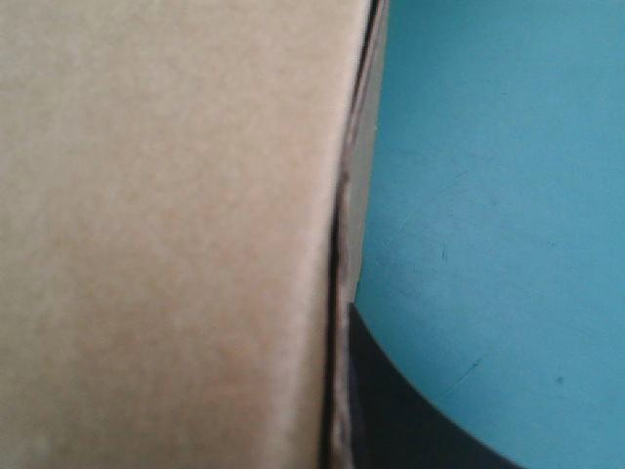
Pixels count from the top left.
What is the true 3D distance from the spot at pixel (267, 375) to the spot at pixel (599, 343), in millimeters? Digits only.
213
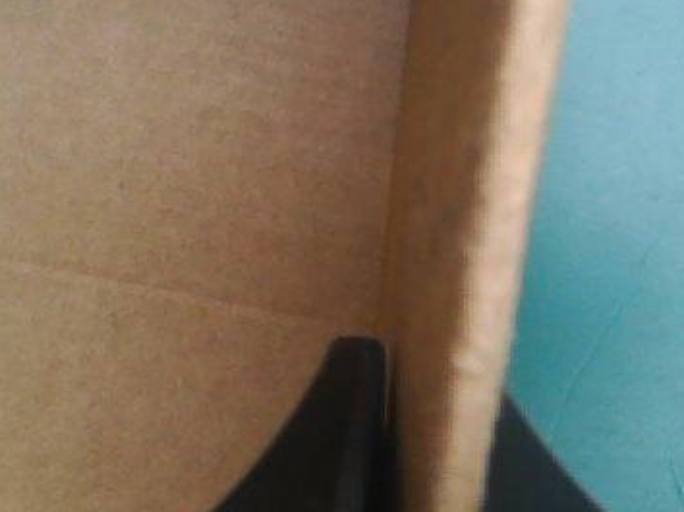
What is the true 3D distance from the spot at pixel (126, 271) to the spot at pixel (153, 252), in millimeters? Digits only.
6
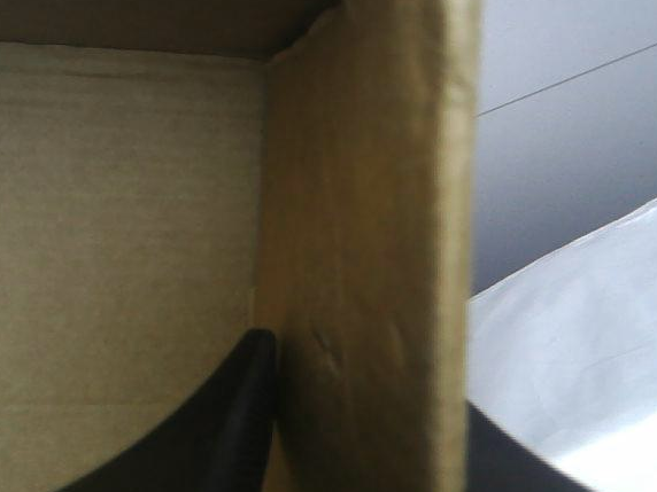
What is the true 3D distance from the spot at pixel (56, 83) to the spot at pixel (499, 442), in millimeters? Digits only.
129
